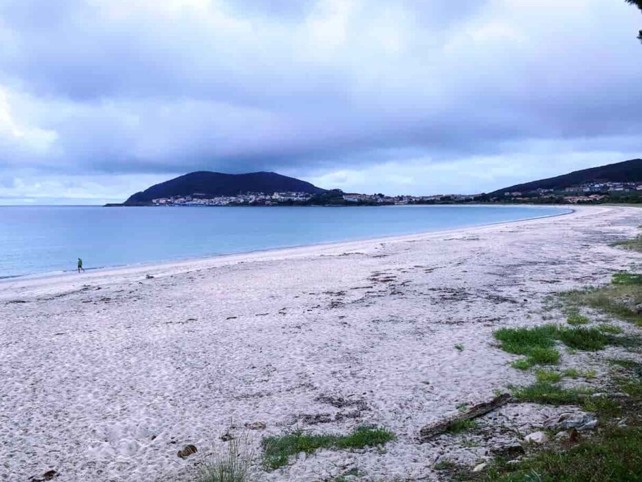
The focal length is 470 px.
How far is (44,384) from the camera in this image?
33.6 ft

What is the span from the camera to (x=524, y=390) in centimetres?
843

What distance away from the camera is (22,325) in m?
15.9

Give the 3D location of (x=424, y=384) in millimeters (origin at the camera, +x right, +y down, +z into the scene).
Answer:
(2064, 2878, 9299)

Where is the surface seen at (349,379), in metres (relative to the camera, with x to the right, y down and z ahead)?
(0.61, 2.94, 9.88)

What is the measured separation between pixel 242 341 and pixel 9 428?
5.94 metres

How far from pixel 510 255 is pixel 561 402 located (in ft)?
74.8

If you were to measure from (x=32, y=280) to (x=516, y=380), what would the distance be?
31172mm

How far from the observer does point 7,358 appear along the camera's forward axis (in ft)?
39.9

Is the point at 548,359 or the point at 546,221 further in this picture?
the point at 546,221

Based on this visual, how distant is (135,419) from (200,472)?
265 cm

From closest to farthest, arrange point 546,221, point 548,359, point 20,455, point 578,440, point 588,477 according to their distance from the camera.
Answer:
point 588,477 < point 578,440 < point 20,455 < point 548,359 < point 546,221

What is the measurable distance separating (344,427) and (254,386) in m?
2.76

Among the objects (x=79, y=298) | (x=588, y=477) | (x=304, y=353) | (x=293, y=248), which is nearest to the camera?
(x=588, y=477)

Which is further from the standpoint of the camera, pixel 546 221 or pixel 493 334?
pixel 546 221

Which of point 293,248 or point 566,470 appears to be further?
point 293,248

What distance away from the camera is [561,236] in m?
41.7

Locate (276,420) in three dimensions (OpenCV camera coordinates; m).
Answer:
(-0.77, 3.13, 8.11)

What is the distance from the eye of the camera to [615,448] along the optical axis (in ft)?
17.3

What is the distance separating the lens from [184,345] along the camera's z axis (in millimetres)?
12867

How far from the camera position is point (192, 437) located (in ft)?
25.0

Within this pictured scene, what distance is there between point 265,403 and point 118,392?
10.7ft

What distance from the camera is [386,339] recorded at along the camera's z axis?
12522 mm
